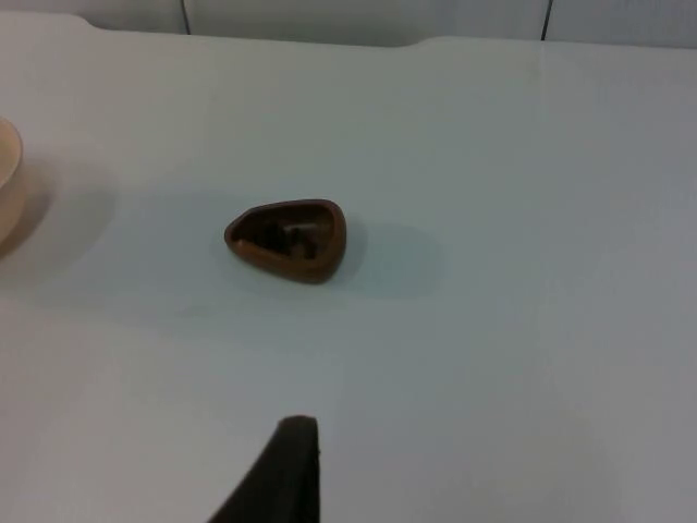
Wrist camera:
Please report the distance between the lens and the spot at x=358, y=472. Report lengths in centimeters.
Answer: 40.1 centimeters.
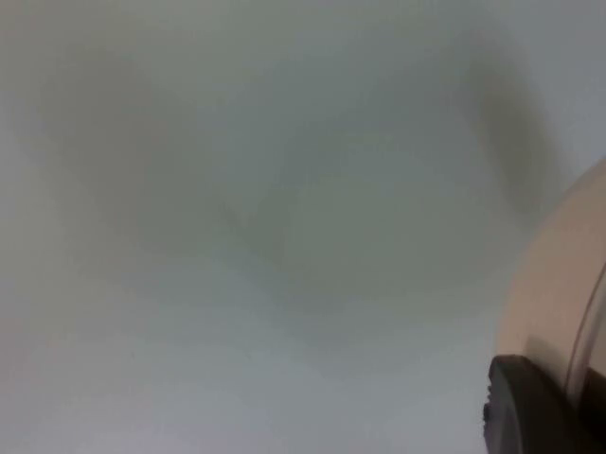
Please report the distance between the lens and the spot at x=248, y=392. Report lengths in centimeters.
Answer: 27.8 centimeters.
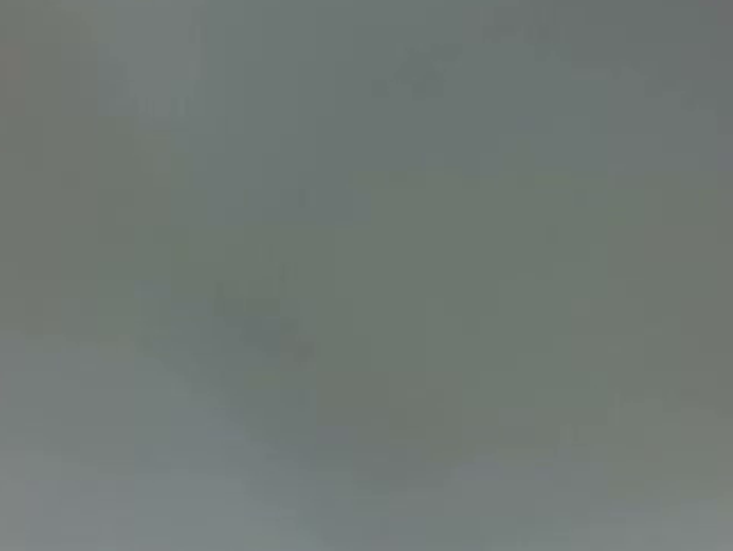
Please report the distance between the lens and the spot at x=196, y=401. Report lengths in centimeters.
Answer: 27.1 centimeters.
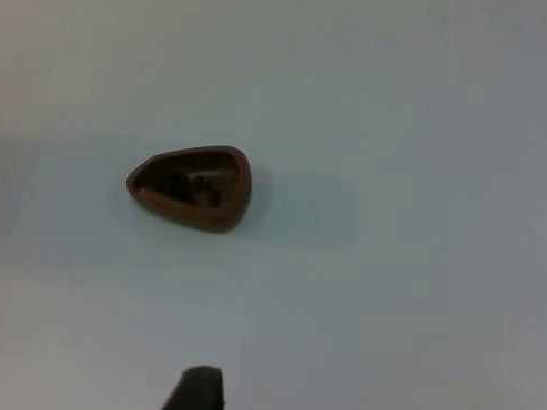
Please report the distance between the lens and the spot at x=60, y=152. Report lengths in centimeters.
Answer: 56.0 centimeters.
